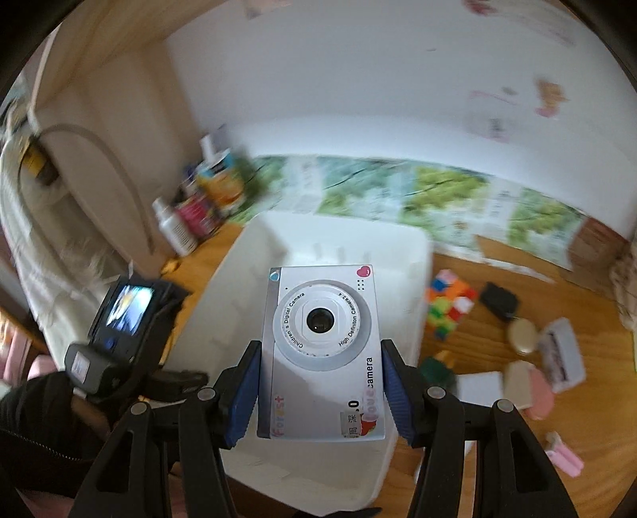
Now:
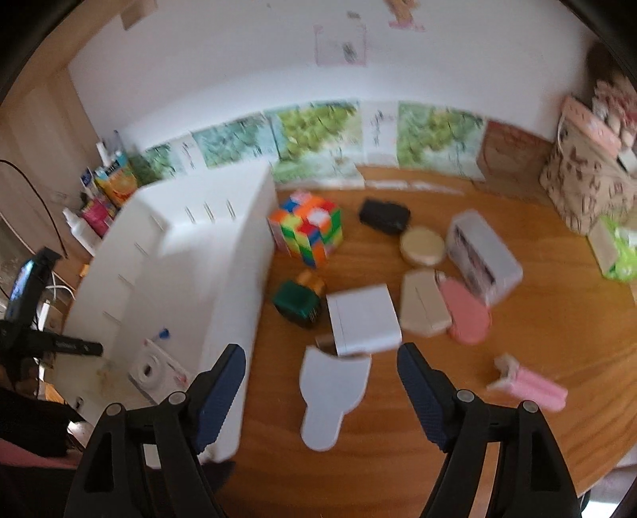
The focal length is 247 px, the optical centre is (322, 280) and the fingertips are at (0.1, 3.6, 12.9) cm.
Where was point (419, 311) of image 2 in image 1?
[515, 394]
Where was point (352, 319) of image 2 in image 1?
[474, 397]
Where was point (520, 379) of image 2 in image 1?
[558, 450]
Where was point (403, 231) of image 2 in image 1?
[512, 320]
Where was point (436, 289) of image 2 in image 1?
[528, 378]
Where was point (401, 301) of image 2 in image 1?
[505, 385]
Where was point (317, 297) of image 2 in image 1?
[453, 375]
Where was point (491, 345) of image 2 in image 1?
[548, 423]
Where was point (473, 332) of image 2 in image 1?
[541, 412]
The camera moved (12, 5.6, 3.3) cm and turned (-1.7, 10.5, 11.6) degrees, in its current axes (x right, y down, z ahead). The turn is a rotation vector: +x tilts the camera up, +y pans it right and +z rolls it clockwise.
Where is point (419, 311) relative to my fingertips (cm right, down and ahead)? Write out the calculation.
Same point in image 1: (515, 394)
Lens distortion: too large to triangulate
Depth ~ 21.3 cm
Right of the camera ~ 9.0 cm
Down from the camera ~ 2.8 cm
From the fingertips = (right, down, depth) - fingertips = (9.0, 2.8, 21.3) - (0.1, 3.6, 12.9) = (8.9, -0.8, 8.4) cm
Between the fingers? no
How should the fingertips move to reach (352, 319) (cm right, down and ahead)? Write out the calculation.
Same point in image 1: (474, 397)
Lens distortion: too large to triangulate
Depth ~ 20.9 cm
Right of the camera = (x - centre x) * depth / focal length = (352 - 322) * 20.9 / 247 = 2.5 cm
Down from the camera = (y - centre y) * depth / focal length = (319 - 280) * 20.9 / 247 = 3.3 cm
From the fingertips = (right, down, depth) - fingertips = (2.5, 3.3, 20.9) - (0.1, 3.6, 12.9) = (2.4, -0.3, 8.0) cm
Between the fingers? no
